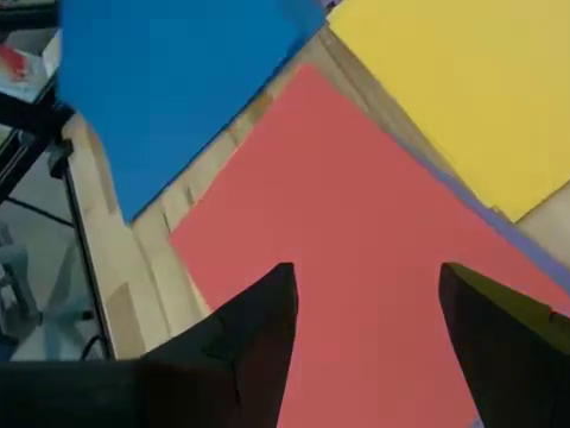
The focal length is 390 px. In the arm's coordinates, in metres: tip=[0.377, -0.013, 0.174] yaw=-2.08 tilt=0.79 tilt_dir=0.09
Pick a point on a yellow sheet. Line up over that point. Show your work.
Yellow sheet: pixel (525, 81)
Spot straight below the gripper: (483, 302)
Gap right in the image ≈ 0.043 m
Gap up in the image ≈ 0.148 m
Image right, in the arm's axes = (cos(yaw), sin(yaw)) = (cos(-2.08), sin(-2.08)) = (-0.487, -0.873)
Image up, in the arm's axes = (-sin(yaw), cos(yaw)) = (0.873, -0.487)
Move = gap right × image right + gap up × image up = 0.043 × (-0.487, -0.873) + 0.148 × (0.873, -0.487) = (0.108, -0.110) m
Goal = tip + move = (0.377, -0.013) + (0.108, -0.110) = (0.485, -0.123) m
Distance to move = √(0.108² + (-0.110)²) = 0.154 m
Lined up before moving (within 0.02 m)? 0.154 ≥ 0.02, so no
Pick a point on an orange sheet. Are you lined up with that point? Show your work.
Orange sheet: pixel (322, 200)
Spot straight below the gripper: (483, 302)
Gap right in the image ≈ -0.123 m
Gap up in the image ≈ 0.088 m
Image right, in the arm's axes = (cos(yaw), sin(yaw)) = (cos(-2.08), sin(-2.08)) = (-0.487, -0.873)
Image up, in the arm's axes = (-sin(yaw), cos(yaw)) = (0.873, -0.487)
Move = gap right × image right + gap up × image up = -0.123 × (-0.487, -0.873) + 0.088 × (0.873, -0.487) = (0.137, 0.065) m
Goal = tip + move = (0.377, -0.013) + (0.137, 0.065) = (0.514, 0.052) m
Distance to move = √(0.137² + 0.065²) = 0.152 m
Lined up (within 0.02 m)? 0.152 ≥ 0.02, so no
